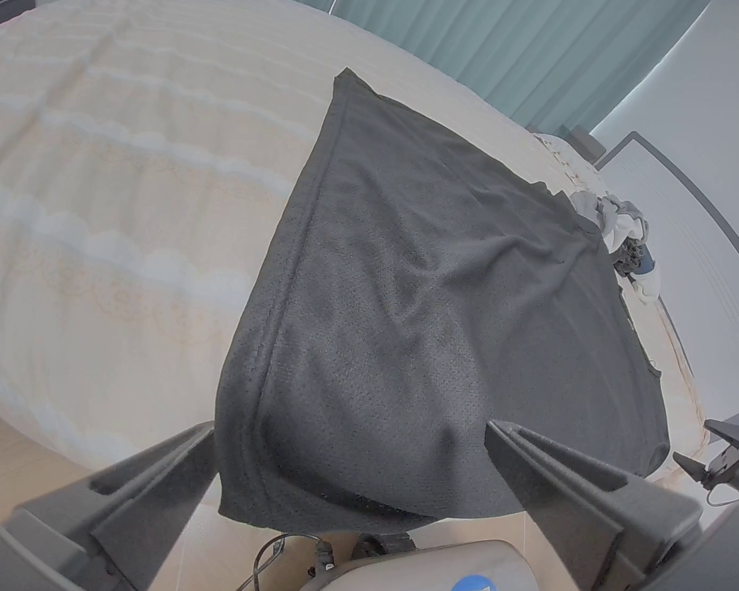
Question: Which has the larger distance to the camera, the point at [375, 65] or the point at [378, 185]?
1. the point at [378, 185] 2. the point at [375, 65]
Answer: 2.

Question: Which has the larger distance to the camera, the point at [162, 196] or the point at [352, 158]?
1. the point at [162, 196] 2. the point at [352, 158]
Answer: 2.

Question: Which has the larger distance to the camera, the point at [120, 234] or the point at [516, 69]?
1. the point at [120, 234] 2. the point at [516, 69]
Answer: 2.

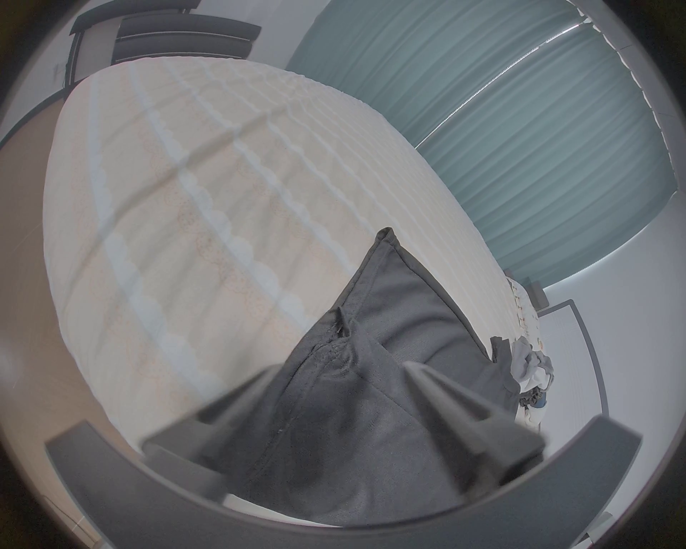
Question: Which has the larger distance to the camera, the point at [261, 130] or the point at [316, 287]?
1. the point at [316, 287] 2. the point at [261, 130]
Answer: 2.

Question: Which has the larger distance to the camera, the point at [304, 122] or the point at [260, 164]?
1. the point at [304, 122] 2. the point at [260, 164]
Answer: 1.

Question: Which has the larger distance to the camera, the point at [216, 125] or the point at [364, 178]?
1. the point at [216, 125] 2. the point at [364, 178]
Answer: 2.

